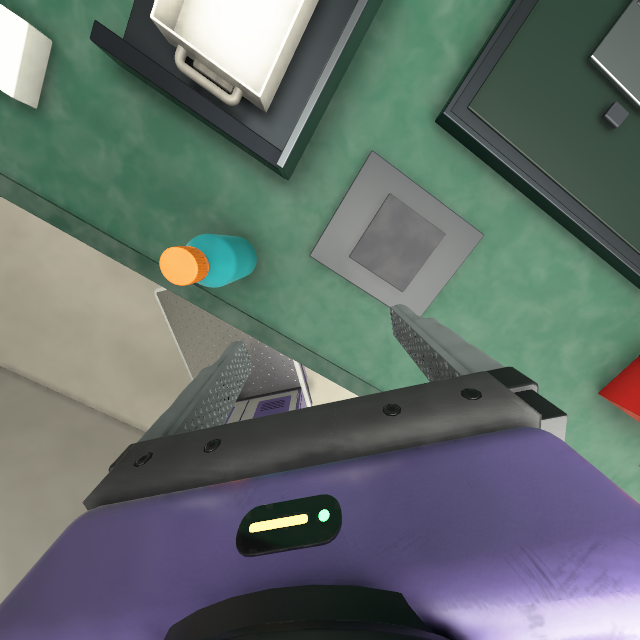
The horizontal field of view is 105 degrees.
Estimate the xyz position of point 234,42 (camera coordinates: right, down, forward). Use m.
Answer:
(-0.100, -0.323, 0.285)

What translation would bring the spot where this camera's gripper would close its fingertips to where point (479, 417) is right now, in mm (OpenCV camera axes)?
(38, 9, -129)

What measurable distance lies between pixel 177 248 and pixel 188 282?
0.03 metres

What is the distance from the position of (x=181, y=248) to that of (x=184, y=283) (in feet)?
0.10

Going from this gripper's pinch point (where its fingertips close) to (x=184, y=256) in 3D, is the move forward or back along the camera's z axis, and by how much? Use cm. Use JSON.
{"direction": "forward", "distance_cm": 2.7}

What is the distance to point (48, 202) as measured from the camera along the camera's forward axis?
34.3cm

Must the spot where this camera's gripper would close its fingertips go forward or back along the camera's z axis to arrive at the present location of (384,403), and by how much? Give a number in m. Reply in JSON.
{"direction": "back", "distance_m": 0.117}

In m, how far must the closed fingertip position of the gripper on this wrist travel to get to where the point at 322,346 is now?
0.23

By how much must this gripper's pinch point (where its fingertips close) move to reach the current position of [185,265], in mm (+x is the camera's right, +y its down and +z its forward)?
(-117, -61, 30)

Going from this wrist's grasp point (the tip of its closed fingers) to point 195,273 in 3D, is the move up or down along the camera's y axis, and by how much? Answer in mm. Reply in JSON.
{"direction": "up", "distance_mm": 55}

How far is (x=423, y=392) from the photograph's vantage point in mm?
68

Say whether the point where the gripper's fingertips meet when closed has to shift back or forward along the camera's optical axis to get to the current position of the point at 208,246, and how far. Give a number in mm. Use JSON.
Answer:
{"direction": "forward", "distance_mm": 65}

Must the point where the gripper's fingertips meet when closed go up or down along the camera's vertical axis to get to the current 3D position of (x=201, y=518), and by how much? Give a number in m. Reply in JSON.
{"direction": "down", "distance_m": 0.026}

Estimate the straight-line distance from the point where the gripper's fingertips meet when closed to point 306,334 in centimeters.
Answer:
22.2

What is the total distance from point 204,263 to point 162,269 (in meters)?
0.04

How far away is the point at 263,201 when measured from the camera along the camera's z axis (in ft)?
1.14

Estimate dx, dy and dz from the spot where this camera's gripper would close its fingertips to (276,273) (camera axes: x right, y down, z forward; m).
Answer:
(-0.066, -0.085, 0.191)

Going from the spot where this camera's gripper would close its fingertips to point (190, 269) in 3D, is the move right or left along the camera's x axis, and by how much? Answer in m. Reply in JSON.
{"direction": "left", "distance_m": 0.113}

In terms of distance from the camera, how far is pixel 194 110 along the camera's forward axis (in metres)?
0.28

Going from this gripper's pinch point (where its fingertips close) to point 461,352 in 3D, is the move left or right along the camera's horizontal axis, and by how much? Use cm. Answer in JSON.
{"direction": "right", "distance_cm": 5.9}
